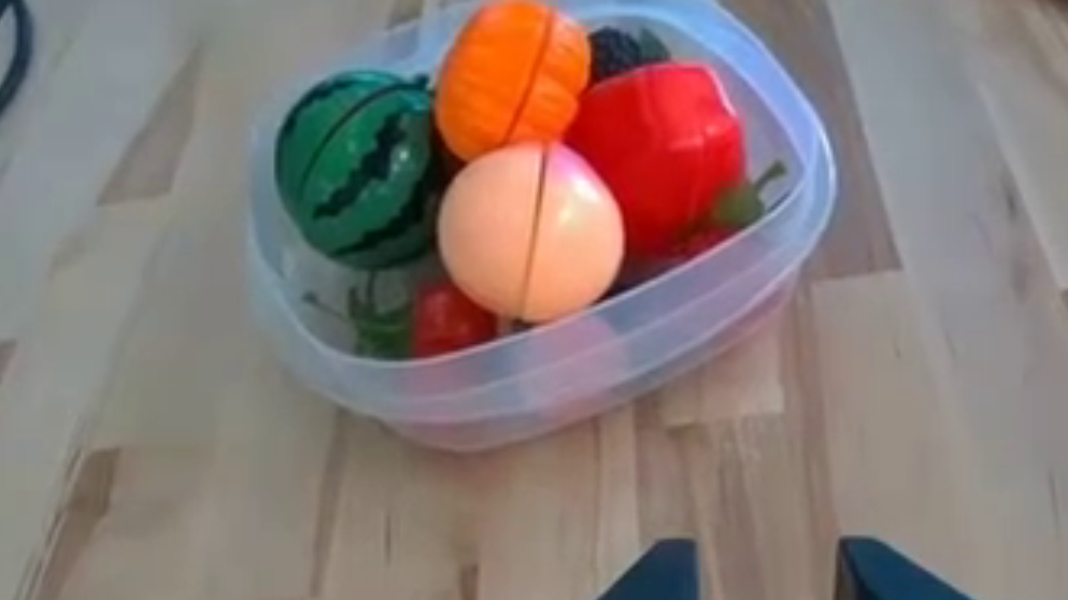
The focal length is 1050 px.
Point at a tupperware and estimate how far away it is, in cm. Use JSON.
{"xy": [534, 398], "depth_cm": 26.4}
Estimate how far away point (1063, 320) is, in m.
0.303
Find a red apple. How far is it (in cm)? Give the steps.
Location: (656, 143)
Opposite edges: (622, 76), (705, 218)
Apparent size = sqrt((705 - 622)**2 + (218 - 76)**2) = 164 px
True size ~ 4.6 cm
Depth = focal length * true size / apparent size = 1050 * 4.6 / 164 = 29.5 cm
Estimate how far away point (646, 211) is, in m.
0.299
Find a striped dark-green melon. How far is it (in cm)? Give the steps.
Location: (356, 159)
Opposite edges: (361, 72), (361, 269)
Apparent size = 269 - 72 = 197 px
True size ~ 5.8 cm
Depth = focal length * true size / apparent size = 1050 * 5.8 / 197 = 30.9 cm
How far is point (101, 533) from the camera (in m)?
0.299
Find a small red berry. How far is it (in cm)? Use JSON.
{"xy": [453, 320], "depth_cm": 29.5}
